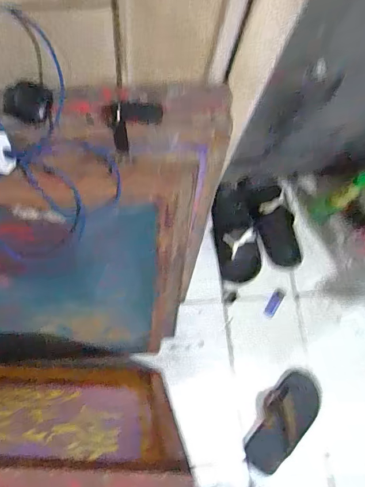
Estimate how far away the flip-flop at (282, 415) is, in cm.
88.3
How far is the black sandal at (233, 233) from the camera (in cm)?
99.9
